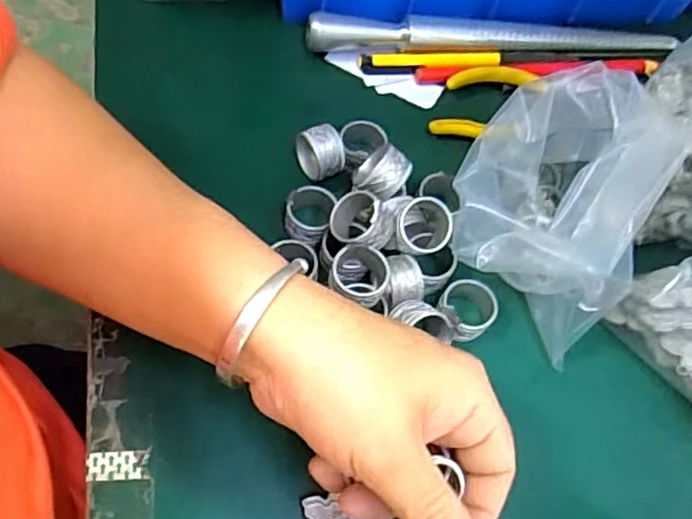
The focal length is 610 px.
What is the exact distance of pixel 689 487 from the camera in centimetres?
29.7

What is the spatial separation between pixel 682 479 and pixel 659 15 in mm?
298

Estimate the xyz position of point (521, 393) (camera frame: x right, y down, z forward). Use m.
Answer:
(0.086, 0.067, 0.308)

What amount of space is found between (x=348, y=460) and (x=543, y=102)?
8.03 inches

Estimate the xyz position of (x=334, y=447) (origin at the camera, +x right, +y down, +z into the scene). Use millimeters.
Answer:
(-4, 63, 200)

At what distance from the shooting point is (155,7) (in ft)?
1.313

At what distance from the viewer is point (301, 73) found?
0.394m

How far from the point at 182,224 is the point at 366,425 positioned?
99 mm

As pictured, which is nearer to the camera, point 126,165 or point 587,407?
point 126,165

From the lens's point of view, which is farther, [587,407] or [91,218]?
[587,407]

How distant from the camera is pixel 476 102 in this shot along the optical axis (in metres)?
0.392

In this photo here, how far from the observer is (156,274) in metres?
0.224

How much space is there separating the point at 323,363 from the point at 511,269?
12.8 cm

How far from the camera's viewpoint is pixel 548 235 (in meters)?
0.284

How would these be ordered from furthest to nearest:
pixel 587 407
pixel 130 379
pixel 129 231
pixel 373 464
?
pixel 587 407 > pixel 130 379 > pixel 129 231 > pixel 373 464

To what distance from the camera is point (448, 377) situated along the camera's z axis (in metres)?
0.214

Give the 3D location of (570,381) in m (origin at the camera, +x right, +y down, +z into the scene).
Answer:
(0.111, 0.062, 0.315)

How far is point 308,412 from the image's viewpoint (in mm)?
202

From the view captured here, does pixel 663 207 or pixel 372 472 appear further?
pixel 663 207

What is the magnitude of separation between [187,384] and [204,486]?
0.047 m

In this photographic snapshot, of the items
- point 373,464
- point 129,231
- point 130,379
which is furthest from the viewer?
point 130,379

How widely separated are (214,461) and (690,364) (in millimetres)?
229

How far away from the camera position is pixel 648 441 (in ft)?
1.010
